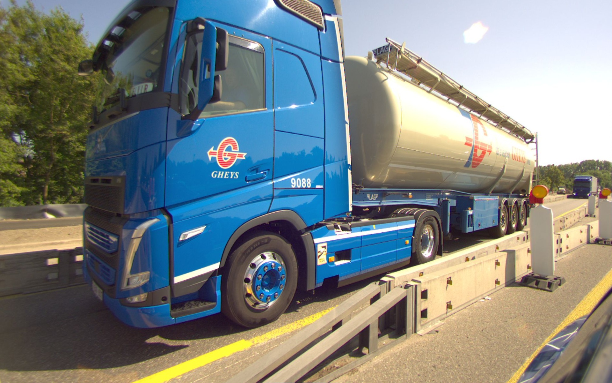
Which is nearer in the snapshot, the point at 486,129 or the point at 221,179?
the point at 221,179

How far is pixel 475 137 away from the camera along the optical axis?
7537mm

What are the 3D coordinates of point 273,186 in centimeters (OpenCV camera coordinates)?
(-31, -1, 340)

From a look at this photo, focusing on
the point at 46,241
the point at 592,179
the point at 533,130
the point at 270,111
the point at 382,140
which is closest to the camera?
the point at 270,111

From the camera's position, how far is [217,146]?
2.96 meters

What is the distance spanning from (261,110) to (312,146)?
74 centimetres

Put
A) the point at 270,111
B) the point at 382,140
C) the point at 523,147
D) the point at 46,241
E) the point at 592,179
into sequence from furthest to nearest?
the point at 592,179
the point at 523,147
the point at 46,241
the point at 382,140
the point at 270,111

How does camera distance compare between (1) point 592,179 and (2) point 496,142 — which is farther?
(1) point 592,179

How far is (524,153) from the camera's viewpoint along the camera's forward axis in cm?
1125

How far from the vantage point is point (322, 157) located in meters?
3.90

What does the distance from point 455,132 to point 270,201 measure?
16.7ft

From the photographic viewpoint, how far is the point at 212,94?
2.92 meters

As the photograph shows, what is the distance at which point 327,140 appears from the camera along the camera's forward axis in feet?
13.0

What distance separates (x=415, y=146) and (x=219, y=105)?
391 centimetres

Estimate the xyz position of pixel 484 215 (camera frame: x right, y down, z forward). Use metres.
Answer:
(4.74, 0.68, 8.19)

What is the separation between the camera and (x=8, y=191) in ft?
39.0

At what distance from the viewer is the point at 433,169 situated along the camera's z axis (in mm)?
6628

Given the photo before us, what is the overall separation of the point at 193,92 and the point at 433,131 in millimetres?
4683

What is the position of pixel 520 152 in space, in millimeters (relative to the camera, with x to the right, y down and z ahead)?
(7277, -1133, 10563)

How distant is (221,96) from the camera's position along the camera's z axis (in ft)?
9.84

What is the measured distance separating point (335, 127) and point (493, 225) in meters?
6.78

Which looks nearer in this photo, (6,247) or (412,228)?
(412,228)

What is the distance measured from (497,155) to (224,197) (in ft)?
26.8
